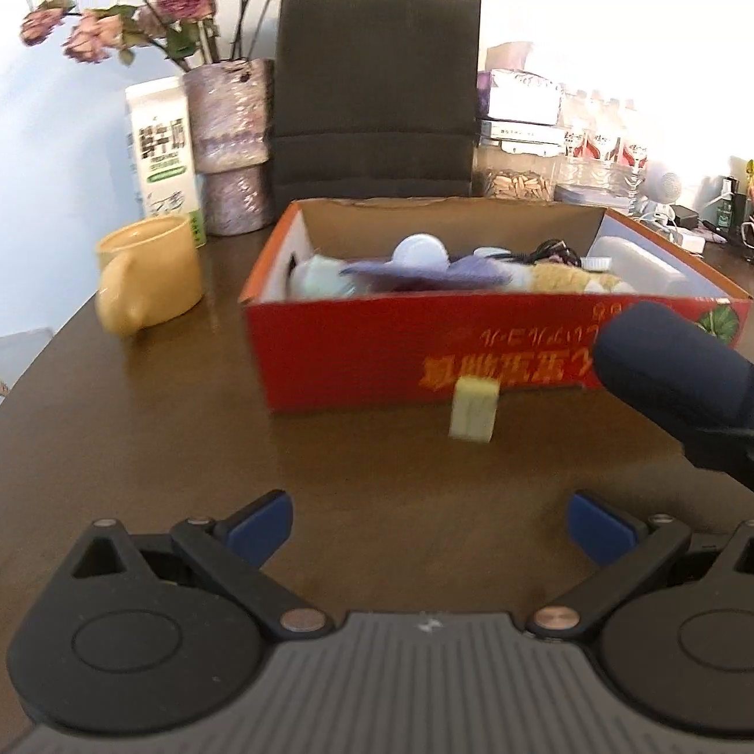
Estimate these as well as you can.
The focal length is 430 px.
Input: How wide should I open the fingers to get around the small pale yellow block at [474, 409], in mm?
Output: 23 mm.
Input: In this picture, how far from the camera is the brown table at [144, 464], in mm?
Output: 199 mm.
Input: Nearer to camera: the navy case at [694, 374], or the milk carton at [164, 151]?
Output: The navy case.
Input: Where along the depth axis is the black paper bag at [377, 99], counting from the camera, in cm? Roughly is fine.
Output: 45 cm.
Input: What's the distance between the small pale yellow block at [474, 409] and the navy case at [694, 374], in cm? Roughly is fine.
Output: 11 cm.
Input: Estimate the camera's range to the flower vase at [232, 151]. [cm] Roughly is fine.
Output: 44 cm.
